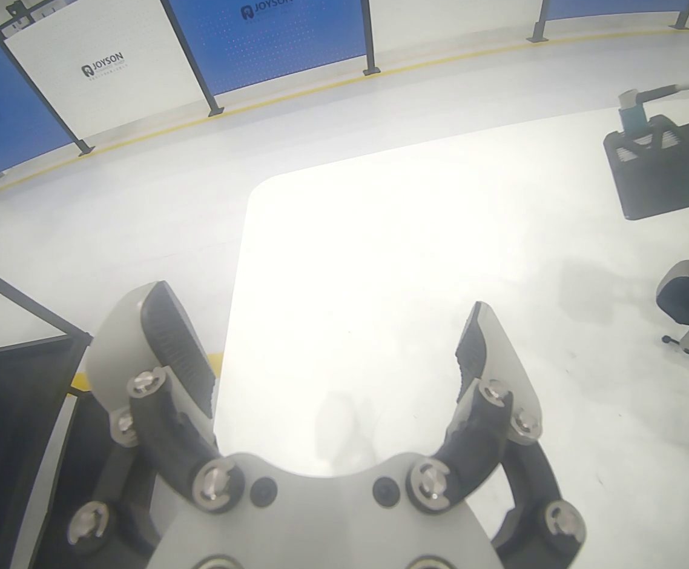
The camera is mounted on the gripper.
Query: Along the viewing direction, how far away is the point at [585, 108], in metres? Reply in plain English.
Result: About 1.687 m from the camera.
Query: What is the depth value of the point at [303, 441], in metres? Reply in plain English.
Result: Close to 0.224 m.
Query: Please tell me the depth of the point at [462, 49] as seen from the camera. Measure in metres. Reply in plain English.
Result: About 2.454 m.
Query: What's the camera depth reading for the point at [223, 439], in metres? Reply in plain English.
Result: Maybe 0.234 m.
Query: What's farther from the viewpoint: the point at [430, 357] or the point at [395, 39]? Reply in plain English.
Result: Looks like the point at [395, 39].
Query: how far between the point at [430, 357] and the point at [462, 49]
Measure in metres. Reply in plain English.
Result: Approximately 3.167 m.
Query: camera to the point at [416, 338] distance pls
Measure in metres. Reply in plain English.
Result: Its depth is about 0.263 m.
